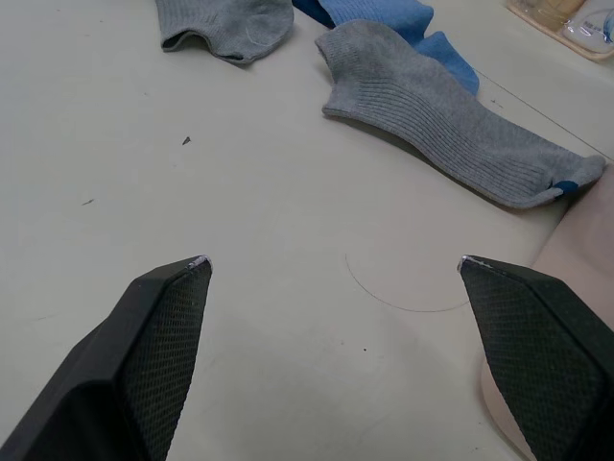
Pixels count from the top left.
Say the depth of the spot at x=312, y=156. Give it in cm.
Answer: 21.9cm.
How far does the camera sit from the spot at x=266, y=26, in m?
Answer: 0.270m.
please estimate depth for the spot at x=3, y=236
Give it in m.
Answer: 0.160m.
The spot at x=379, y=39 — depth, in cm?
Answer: 26.3cm.
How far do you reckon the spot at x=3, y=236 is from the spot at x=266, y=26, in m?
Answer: 0.212m.
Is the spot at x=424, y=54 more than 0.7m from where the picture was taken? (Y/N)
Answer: N.
